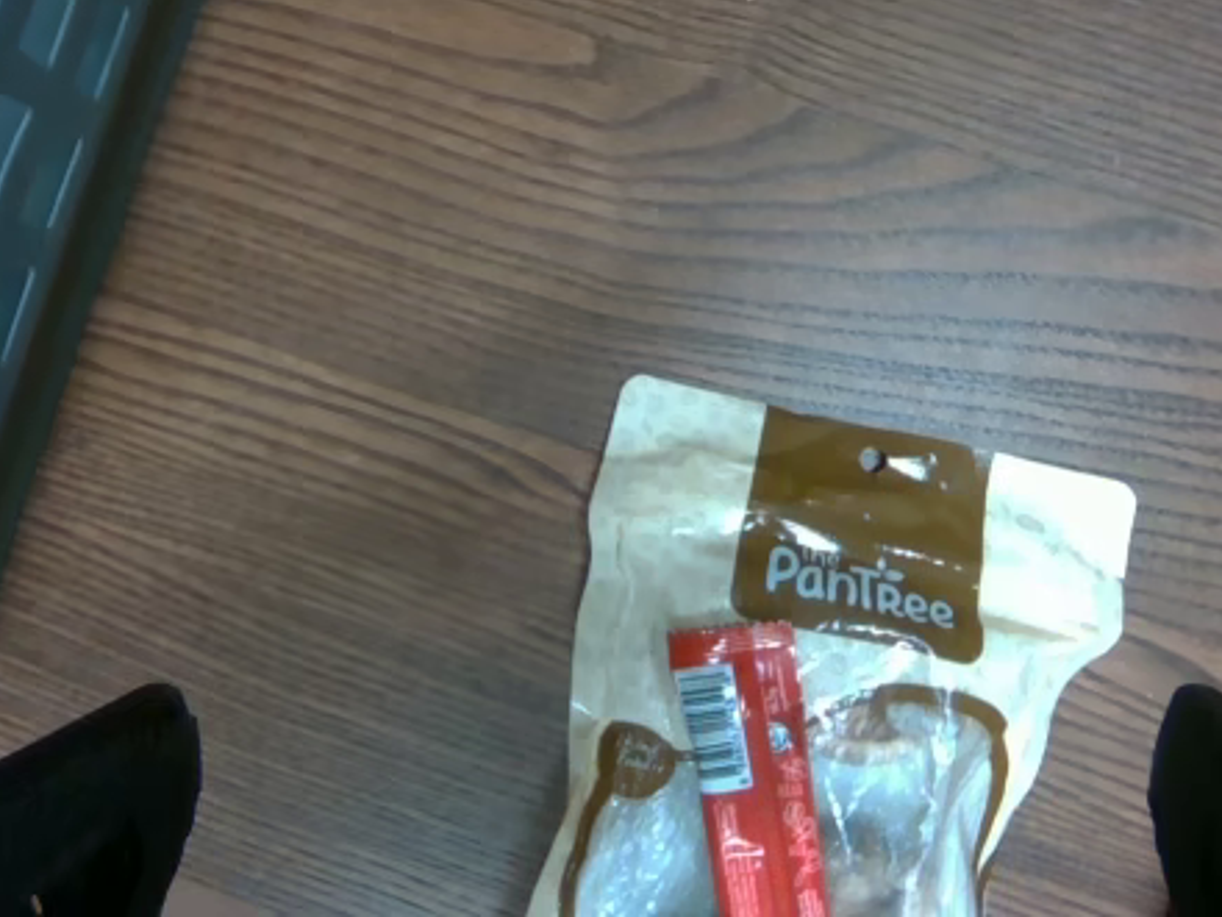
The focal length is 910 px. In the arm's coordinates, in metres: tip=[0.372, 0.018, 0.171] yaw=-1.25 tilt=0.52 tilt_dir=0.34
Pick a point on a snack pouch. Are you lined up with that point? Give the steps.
Snack pouch: at (931, 554)
Going straight down, the gripper lands at: (661, 576)
Error right in the picture ≈ 0.077 m
Error up in the picture ≈ 0.007 m
Picture right, in the arm's axes = (cos(yaw), sin(yaw)) = (cos(-1.25), sin(-1.25)) = (0.315, -0.949)
Picture up, in the arm's axes = (-sin(yaw), cos(yaw)) = (0.949, 0.315)
Move = error right · picture right + error up · picture up = 0.077 · (0.315, -0.949) + 0.007 · (0.949, 0.315) = (0.031, -0.071) m
Goal = tip + move = (0.372, 0.018) + (0.031, -0.071) = (0.403, -0.053) m
Length of the move = √(0.031² + (-0.071)²) = 0.077 m
Lined up (within 0.02 m)? 0.077 ≥ 0.02, so no
